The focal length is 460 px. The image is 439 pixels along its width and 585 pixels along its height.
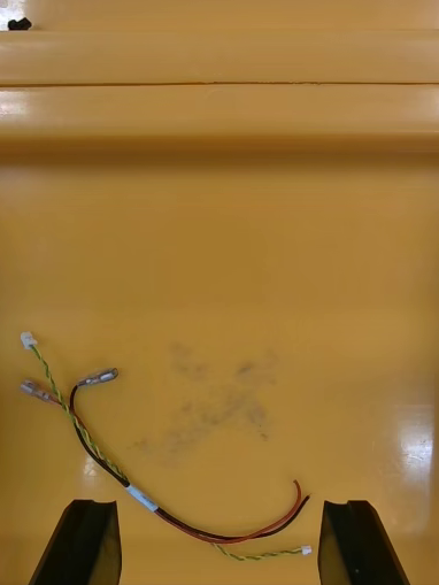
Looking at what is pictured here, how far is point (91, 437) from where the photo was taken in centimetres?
25.3

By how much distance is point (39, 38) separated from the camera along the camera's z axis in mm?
138

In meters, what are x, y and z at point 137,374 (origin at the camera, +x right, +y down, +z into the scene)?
(-0.044, 0.043, 0.242)

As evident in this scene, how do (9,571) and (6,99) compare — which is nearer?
(6,99)

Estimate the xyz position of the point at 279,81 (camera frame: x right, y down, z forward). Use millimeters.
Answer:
(19, -66, 140)

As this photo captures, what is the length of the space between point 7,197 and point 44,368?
0.090 metres

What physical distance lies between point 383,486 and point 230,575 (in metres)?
0.111

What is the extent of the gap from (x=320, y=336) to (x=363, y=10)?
0.491ft

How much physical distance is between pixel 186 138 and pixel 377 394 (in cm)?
17.3

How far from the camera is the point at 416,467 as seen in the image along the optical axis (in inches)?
10.18

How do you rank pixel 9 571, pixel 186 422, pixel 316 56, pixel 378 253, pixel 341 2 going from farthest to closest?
pixel 9 571 > pixel 186 422 > pixel 378 253 > pixel 341 2 > pixel 316 56

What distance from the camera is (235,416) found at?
249mm

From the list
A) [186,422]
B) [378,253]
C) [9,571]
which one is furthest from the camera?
[9,571]

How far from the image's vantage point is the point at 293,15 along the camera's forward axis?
0.192 meters

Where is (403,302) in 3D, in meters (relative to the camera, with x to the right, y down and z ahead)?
(0.094, 0.005, 0.230)

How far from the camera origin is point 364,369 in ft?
0.789

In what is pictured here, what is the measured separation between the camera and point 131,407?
248 mm

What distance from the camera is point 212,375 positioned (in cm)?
24.2

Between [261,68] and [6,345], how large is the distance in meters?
0.186

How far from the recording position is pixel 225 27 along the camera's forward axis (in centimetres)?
19.3

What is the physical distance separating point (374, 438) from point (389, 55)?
0.643ft

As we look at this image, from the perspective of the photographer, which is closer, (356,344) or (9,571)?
(356,344)
